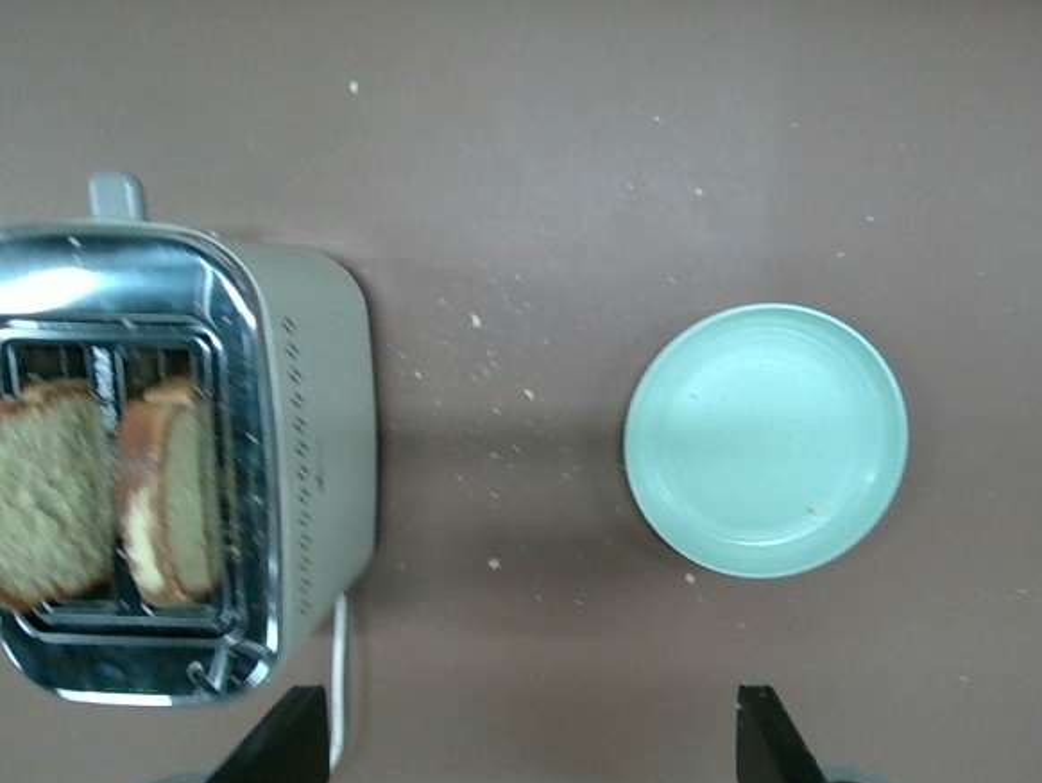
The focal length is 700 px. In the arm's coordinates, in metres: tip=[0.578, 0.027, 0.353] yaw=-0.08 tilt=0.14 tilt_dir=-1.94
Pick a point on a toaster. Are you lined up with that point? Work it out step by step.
Toaster: pixel (117, 300)
Going straight down, the gripper lands at: (583, 415)
Gap right in the picture ≈ -0.211 m
Gap up in the picture ≈ 0.092 m
Picture right, in the arm's axes = (cos(yaw), sin(yaw)) = (cos(-0.08), sin(-0.08)) = (0.997, -0.080)
Picture up, in the arm's axes = (-sin(yaw), cos(yaw)) = (0.080, 0.997)
Move = gap right · picture right + gap up · picture up = -0.211 · (0.997, -0.080) + 0.092 · (0.080, 0.997) = (-0.203, 0.109) m
Target = tip + move = (0.578, 0.027) + (-0.203, 0.109) = (0.375, 0.136) m
Length of the move = √((-0.203)² + 0.109²) = 0.230 m
Lined up (within 0.02 m)? 0.230 ≥ 0.02, so no
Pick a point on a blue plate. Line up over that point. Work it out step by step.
Blue plate: pixel (765, 429)
Going straight down, the gripper lands at: (583, 415)
Gap right in the picture ≈ 0.133 m
Gap up in the picture ≈ -0.010 m
Picture right, in the arm's axes = (cos(yaw), sin(yaw)) = (cos(-0.08), sin(-0.08)) = (0.997, -0.080)
Picture up, in the arm's axes = (-sin(yaw), cos(yaw)) = (0.080, 0.997)
Move = gap right · picture right + gap up · picture up = 0.133 · (0.997, -0.080) + (-0.010) · (0.080, 0.997) = (0.132, -0.021) m
Target = tip + move = (0.578, 0.027) + (0.132, -0.021) = (0.710, 0.006) m
Length of the move = √(0.132² + (-0.021)²) = 0.134 m
Lined up already (within 0.02 m)? 0.134 ≥ 0.02, so no
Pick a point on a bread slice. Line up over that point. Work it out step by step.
Bread slice: pixel (58, 515)
Going straight down, the gripper lands at: (583, 415)
Gap right in the picture ≈ -0.252 m
Gap up in the picture ≈ -0.010 m
Picture right, in the arm's axes = (cos(yaw), sin(yaw)) = (cos(-0.08), sin(-0.08)) = (0.997, -0.080)
Picture up, in the arm's axes = (-sin(yaw), cos(yaw)) = (0.080, 0.997)
Move = gap right · picture right + gap up · picture up = -0.252 · (0.997, -0.080) + (-0.010) · (0.080, 0.997) = (-0.252, 0.010) m
Target = tip + move = (0.578, 0.027) + (-0.252, 0.010) = (0.326, 0.037) m
Length of the move = √((-0.252)² + 0.010²) = 0.252 m
Lined up already (within 0.02 m)? 0.252 ≥ 0.02, so no
